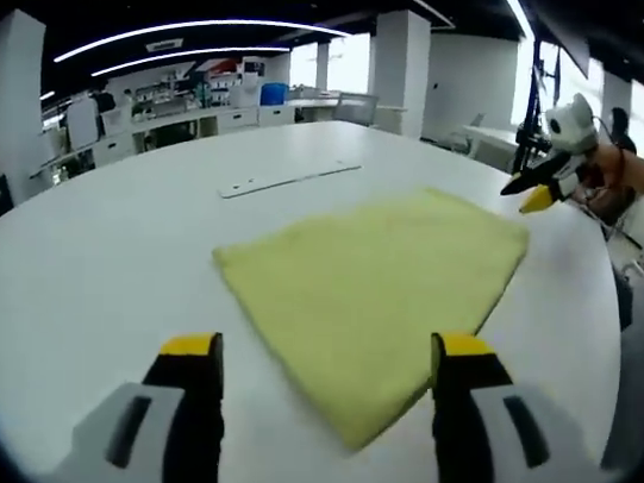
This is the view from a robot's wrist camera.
The range from the camera to the long flat white strip at pixel <288, 177> is 44.6 cm.
The range from the camera to the point at <164, 269> is 23.1 cm.
The range from the camera to the folded pale-yellow garment at pixel <370, 287> is 21.8 cm.
The range from the camera to the point at <500, 96> is 311.6 cm.
The range from the camera to the point at <391, 264> is 24.4 cm.
The range from the camera to the point at <263, 55> is 551.5 cm.
